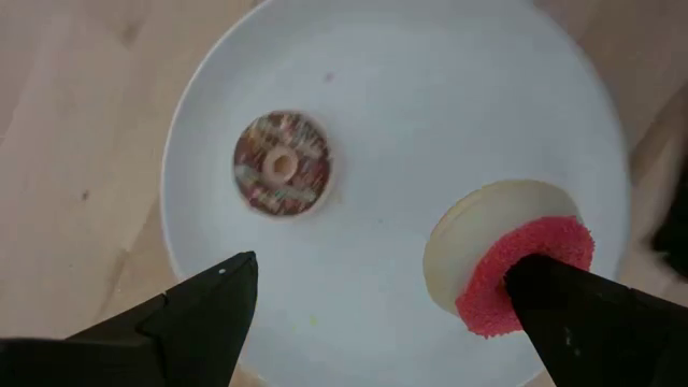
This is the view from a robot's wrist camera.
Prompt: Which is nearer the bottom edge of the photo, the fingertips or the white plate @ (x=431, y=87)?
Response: The fingertips.

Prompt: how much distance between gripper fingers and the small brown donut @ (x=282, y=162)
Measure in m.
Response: Roughly 0.068 meters.

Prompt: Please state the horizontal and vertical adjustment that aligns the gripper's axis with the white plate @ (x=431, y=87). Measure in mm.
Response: Right 28 millimeters, then up 48 millimeters.

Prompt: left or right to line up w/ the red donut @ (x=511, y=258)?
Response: Right.

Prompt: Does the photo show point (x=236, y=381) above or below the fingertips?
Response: Below.

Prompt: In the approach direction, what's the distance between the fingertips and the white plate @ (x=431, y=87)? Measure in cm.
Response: Roughly 6.8 centimeters.

